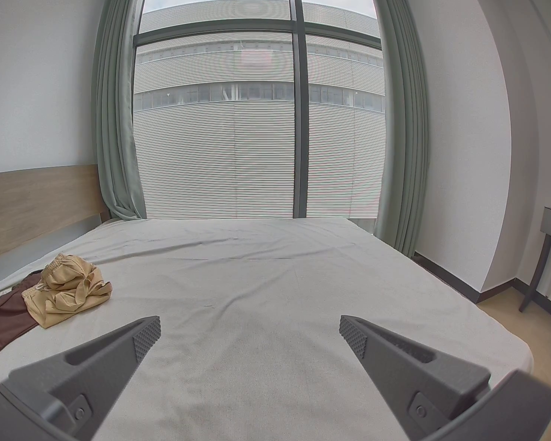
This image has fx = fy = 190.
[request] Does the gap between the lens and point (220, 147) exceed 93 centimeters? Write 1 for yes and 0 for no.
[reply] 1
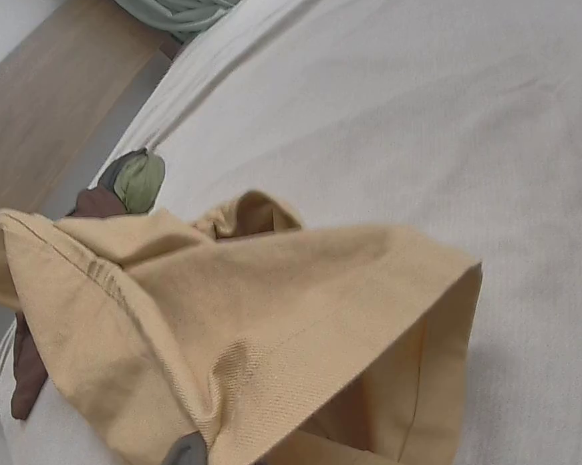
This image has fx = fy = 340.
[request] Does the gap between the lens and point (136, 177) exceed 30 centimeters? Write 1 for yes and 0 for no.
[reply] 1
